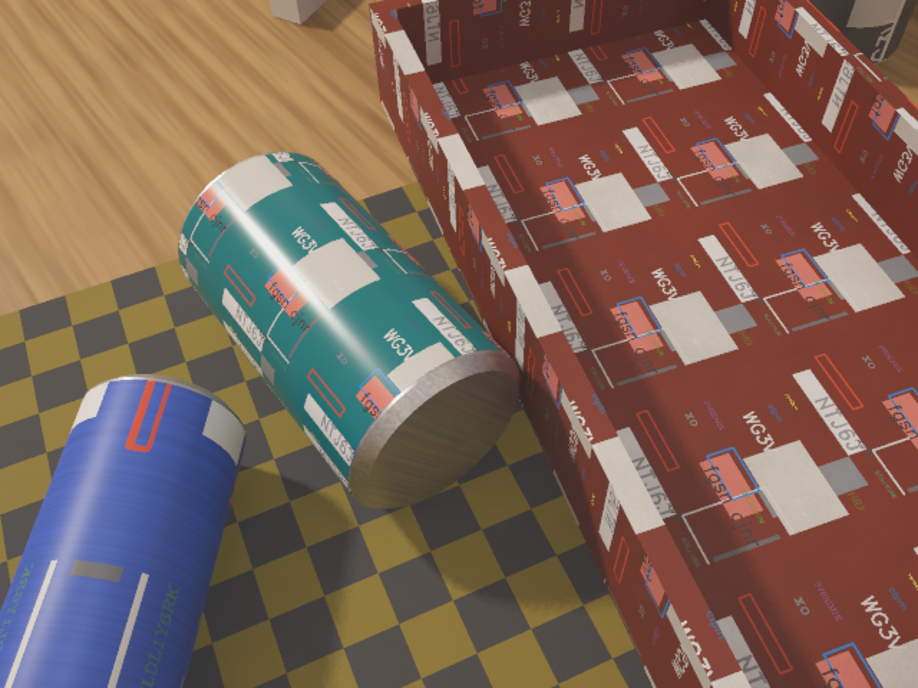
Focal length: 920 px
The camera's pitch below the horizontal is 53°.
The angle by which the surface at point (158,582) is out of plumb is 41°.
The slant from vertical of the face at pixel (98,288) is 84°.
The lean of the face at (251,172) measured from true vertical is 90°.
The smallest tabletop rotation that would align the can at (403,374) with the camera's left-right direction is 53°.
